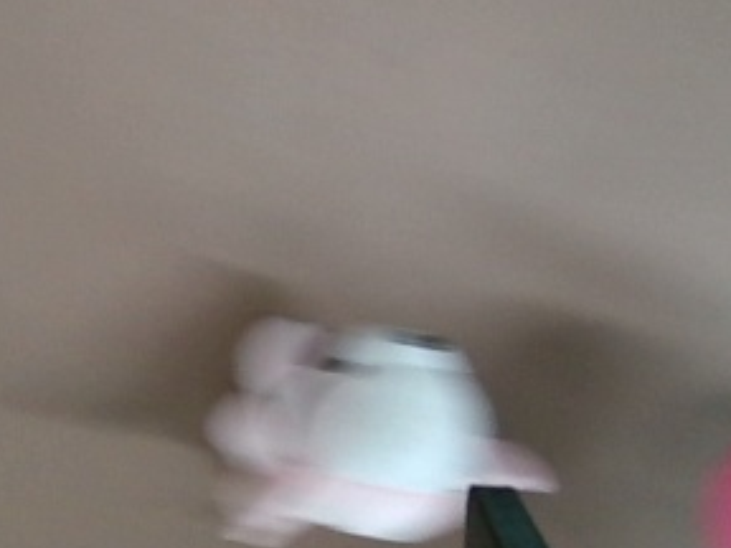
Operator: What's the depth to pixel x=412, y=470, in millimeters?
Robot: 509
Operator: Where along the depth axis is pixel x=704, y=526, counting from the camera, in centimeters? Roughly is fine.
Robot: 84
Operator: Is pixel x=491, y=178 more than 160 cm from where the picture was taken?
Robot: No
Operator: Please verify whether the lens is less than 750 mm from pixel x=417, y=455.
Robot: Yes
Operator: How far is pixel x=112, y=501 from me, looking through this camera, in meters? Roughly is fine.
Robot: 0.62
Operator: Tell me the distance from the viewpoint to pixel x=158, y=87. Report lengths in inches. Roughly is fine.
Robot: 22
